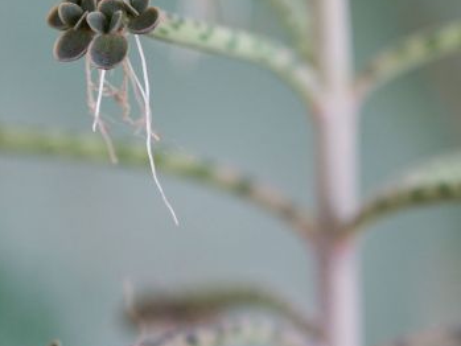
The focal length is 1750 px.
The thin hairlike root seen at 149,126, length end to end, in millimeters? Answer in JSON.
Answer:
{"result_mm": 24}
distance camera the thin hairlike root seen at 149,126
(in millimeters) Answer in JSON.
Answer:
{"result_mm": 206}
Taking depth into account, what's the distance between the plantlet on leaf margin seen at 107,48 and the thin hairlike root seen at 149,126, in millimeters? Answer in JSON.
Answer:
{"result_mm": 12}
